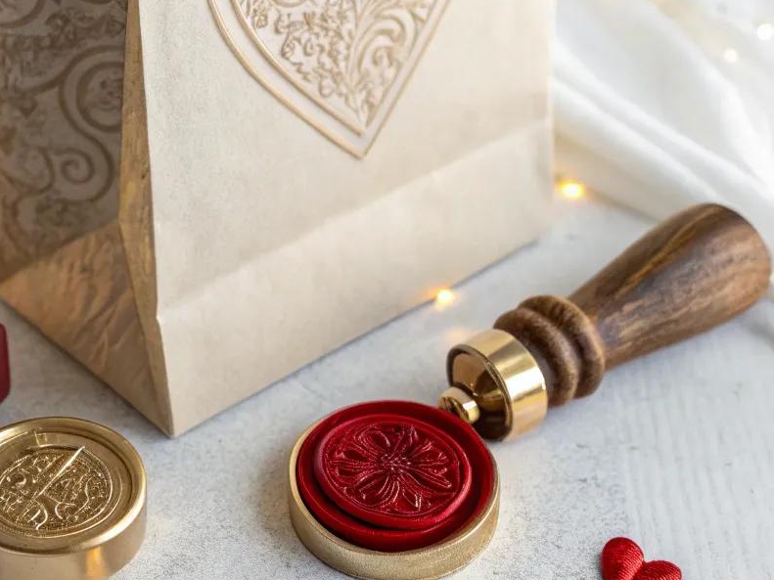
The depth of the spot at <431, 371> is fifty-three centimetres.
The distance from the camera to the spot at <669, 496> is fifty centimetres.
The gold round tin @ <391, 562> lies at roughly forty-seven centimetres from the camera.
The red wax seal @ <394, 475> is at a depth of forty-eight centimetres.
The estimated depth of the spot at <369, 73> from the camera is fifty-two centimetres.
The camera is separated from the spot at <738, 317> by fifty-five centimetres.
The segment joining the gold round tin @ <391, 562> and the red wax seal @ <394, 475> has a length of two centimetres.
